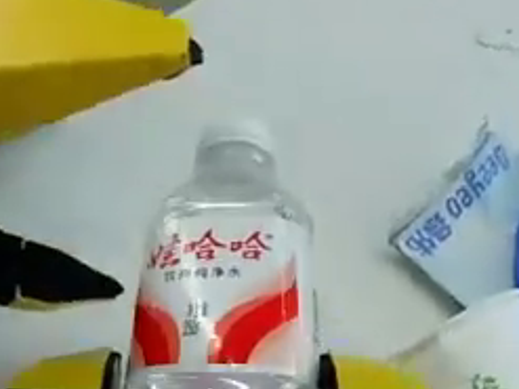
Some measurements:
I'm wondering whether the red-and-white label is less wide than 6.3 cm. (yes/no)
Yes.
